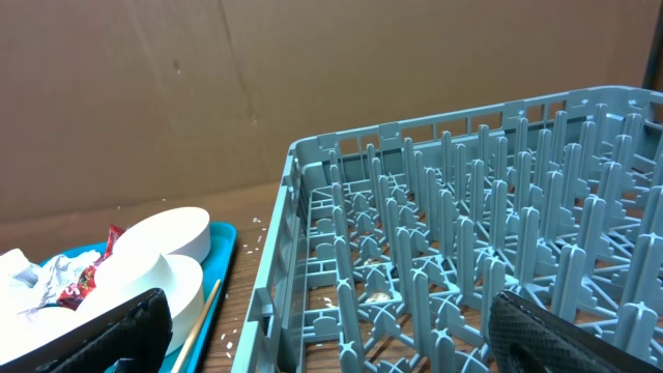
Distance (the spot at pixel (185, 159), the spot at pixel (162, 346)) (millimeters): 587
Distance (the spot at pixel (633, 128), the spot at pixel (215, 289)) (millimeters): 557
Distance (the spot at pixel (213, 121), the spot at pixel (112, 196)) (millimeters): 274
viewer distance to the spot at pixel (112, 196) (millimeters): 665
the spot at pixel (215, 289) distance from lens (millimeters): 363
